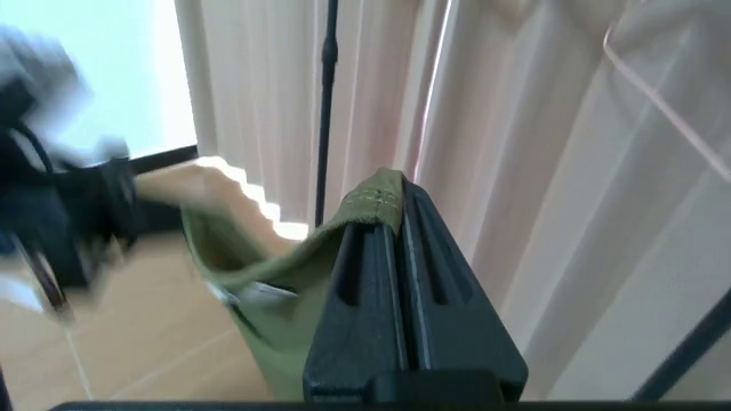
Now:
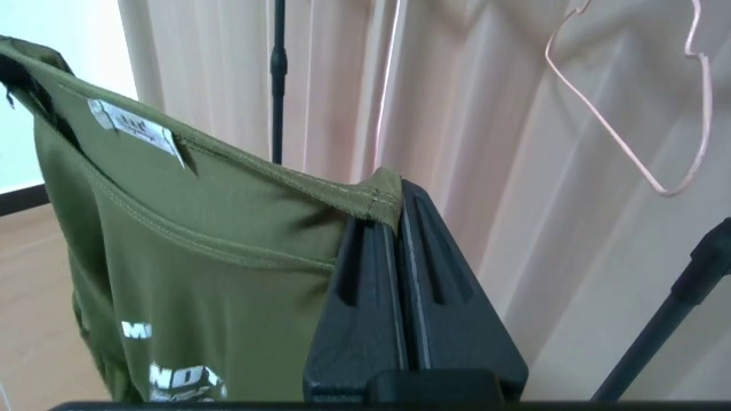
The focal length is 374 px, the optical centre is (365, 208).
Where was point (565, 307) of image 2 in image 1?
[610, 300]
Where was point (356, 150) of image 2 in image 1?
[402, 138]
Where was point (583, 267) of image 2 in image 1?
[631, 261]
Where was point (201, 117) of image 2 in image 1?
[249, 104]
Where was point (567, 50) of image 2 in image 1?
[627, 40]
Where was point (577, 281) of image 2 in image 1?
[624, 274]
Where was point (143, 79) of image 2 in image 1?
[194, 70]
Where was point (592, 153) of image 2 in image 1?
[648, 145]
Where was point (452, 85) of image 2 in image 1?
[503, 74]
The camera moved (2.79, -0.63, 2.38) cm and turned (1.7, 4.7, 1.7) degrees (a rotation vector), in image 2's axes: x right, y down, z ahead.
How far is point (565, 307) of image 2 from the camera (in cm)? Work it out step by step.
Match in image 1: (610, 300)
Lens distortion: small
Corrected for the turn = (610, 300) rotated by (-1.7, -4.7, -1.7) degrees = (572, 301)
Parallax in x = 572 - 565 = 7 px, too small to triangulate
Depth by eye ≈ 70.0 cm
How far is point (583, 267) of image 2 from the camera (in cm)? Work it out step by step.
Match in image 1: (631, 261)
Lens distortion: small
Corrected for the turn = (631, 261) rotated by (-1.7, -4.7, -1.7) degrees = (590, 262)
Parallax in x = 590 - 583 = 7 px, too small to triangulate
Depth by eye ≈ 65.4 cm
